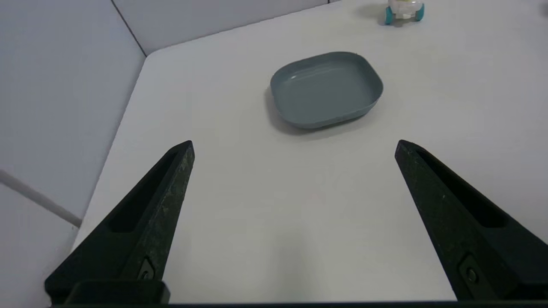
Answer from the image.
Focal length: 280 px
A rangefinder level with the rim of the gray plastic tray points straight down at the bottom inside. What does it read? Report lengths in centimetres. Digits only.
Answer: 1.7
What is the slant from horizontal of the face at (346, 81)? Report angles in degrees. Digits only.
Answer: 3
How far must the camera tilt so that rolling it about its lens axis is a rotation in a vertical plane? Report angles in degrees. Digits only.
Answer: 47
